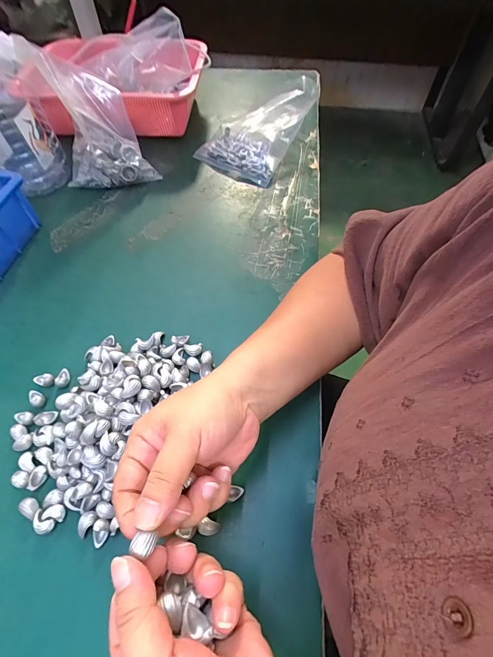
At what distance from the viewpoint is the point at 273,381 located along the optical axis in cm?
25.4

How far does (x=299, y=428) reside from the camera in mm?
304

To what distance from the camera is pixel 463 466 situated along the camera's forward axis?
15.5cm

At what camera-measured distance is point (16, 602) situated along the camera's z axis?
9.81 inches

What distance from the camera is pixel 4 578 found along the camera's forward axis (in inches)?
10.14

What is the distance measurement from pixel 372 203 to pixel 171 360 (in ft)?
5.443

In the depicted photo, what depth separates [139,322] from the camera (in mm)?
390

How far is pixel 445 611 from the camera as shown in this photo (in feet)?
0.461

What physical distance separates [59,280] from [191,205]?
20.6 cm

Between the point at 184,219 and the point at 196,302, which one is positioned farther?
the point at 184,219

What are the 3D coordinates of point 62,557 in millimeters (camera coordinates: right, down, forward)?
(-145, 181, 262)

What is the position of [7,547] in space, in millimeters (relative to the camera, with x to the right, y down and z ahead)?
(-192, 176, 267)

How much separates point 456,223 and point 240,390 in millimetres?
175

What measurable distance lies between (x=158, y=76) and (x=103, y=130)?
0.156 meters

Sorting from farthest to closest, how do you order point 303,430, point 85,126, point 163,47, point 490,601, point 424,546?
point 163,47
point 85,126
point 303,430
point 424,546
point 490,601

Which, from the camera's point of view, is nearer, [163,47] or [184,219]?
[184,219]

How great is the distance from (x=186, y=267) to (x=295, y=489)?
0.285 meters

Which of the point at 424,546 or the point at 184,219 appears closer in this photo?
the point at 424,546

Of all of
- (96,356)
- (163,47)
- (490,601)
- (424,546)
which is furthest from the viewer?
(163,47)

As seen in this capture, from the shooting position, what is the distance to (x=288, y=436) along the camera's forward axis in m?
0.302

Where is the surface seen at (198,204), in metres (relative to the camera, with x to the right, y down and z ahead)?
(-0.071, -0.181, 0.487)

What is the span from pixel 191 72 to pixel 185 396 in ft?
1.745

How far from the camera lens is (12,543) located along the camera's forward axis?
0.880ft
